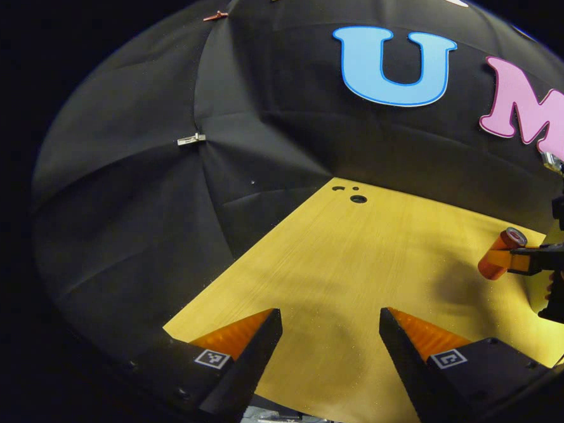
The table at (363, 260) is at a depth of 0.390 m.
From the viewpoint of this photo, the can at (491, 267) is 0.212 m away.
The z-distance from the camera to the point at (339, 267) is 0.381 m.
The nearer to the camera, of the point at (442, 261) and the point at (192, 105), is the point at (442, 261).
In camera coordinates, the point at (341, 104) has a depth of 0.517 m.
The point at (367, 115) sits 0.498 m from the camera.
Taking depth into account, the table at (363, 260) and the point at (386, 156) are 0.391 m apart.
The distance between the lens and the point at (345, 296) is 0.315 m.
